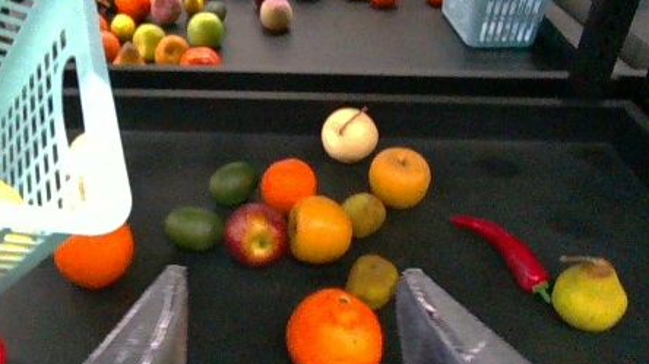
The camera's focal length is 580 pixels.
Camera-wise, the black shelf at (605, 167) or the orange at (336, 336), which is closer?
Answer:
the orange
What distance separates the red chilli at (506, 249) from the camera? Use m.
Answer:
0.748 meters
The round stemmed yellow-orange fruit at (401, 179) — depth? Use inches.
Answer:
32.9 inches
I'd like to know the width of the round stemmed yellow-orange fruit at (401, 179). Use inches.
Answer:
3.4 inches
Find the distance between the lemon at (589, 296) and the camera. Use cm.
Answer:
63.8 centimeters
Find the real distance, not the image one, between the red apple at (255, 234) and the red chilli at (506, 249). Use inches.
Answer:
12.9 inches
